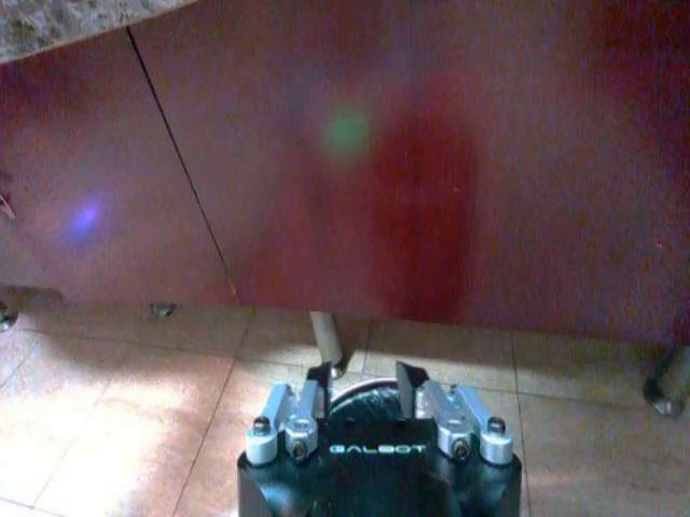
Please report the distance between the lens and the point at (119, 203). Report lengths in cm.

Measured from the camera, the point at (119, 203) is 55.2 cm away.

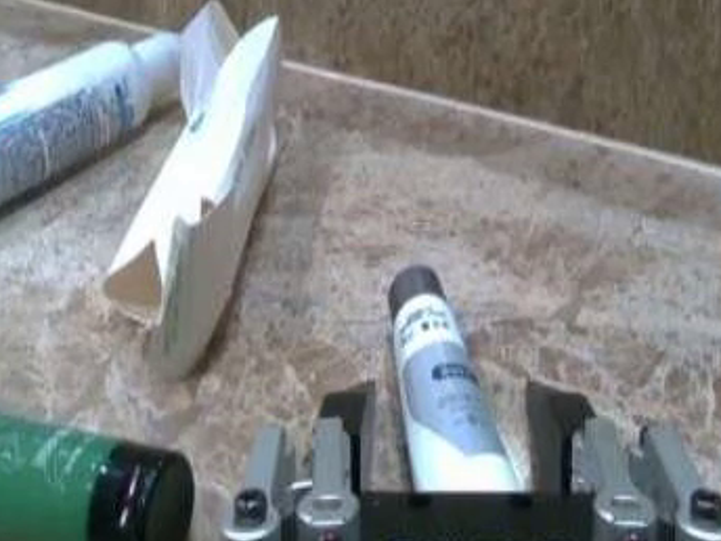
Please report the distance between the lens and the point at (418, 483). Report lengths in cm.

Measured from the camera, the point at (418, 483) is 19.7 cm away.

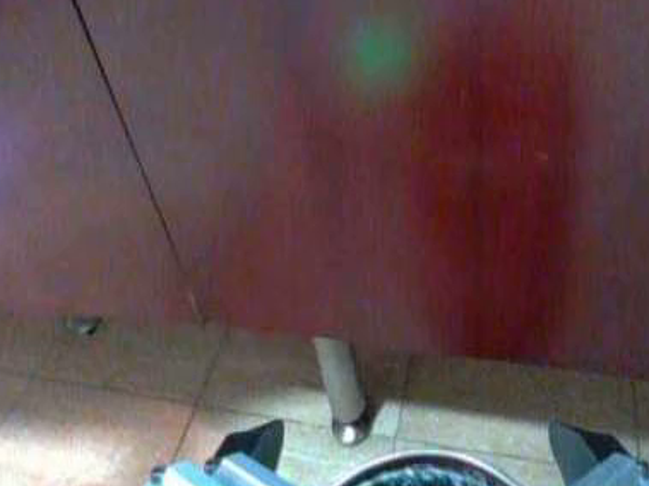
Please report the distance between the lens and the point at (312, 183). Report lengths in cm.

Measured from the camera, the point at (312, 183) is 48.8 cm away.

